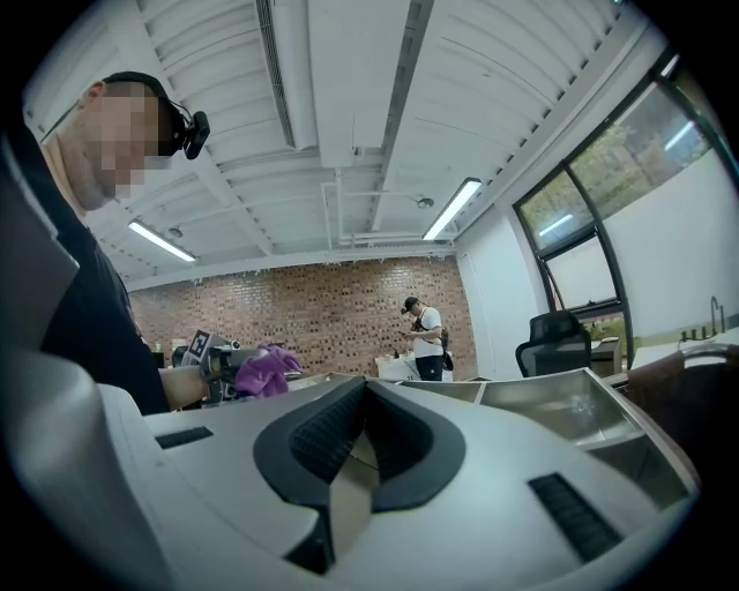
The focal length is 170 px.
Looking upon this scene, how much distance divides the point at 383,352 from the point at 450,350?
3.744 ft

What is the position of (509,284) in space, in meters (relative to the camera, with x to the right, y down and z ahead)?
(1.923, -0.122, 1.994)

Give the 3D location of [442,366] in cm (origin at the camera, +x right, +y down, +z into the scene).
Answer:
(85.0, 83.5, 182.1)

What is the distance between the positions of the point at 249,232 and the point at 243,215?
1.068 feet

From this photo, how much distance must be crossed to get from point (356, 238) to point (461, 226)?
177.8 cm

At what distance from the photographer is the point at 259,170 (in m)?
1.394

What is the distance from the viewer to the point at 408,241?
9.847ft

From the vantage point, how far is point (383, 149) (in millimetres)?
1430

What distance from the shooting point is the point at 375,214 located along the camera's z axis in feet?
7.239

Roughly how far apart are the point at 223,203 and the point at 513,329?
3.893m

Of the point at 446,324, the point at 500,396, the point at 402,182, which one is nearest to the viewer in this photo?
the point at 500,396

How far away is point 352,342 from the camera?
2.662 m

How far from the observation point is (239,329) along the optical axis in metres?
2.489

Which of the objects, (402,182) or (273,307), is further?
(273,307)

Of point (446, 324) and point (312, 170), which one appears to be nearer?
point (312, 170)

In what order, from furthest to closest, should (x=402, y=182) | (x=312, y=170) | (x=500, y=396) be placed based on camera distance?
1. (x=402, y=182)
2. (x=312, y=170)
3. (x=500, y=396)

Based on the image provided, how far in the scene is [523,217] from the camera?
1.841 m

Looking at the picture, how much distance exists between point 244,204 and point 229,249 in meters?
1.558

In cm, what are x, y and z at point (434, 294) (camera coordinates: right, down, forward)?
(114.0, 2.4, 288.8)

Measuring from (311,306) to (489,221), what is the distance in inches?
120.36

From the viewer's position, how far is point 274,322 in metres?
2.595

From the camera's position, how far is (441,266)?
3014 millimetres

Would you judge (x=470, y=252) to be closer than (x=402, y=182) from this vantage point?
No
